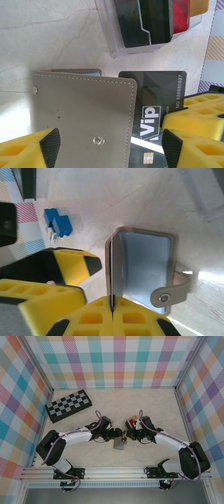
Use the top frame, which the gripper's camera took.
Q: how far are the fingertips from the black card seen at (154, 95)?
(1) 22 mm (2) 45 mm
2

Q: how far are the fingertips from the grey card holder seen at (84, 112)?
26 mm.

